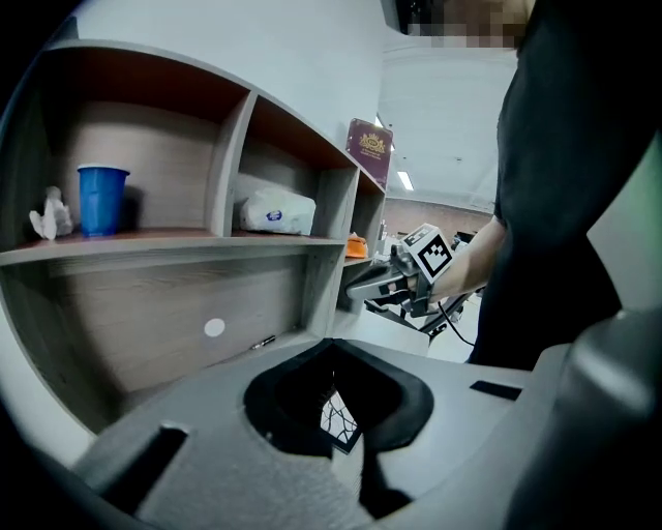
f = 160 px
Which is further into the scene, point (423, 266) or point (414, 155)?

point (414, 155)

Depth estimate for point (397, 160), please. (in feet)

9.4

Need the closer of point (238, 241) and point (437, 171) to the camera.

point (238, 241)

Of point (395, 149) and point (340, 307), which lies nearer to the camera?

point (340, 307)

